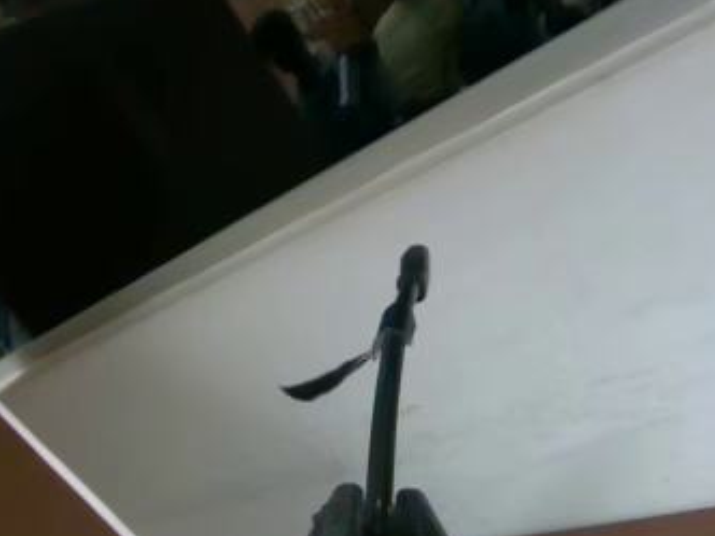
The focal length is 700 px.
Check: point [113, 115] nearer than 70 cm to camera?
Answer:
no
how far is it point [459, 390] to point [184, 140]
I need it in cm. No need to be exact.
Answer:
They're about 84 cm apart.
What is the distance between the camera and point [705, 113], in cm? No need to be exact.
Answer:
Somewhere near 41 cm.
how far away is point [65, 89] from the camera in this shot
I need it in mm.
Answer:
Depth: 1104 mm.
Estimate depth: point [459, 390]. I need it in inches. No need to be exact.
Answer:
Looks like 24 in.
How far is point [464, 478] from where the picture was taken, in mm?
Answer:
Around 651 mm.
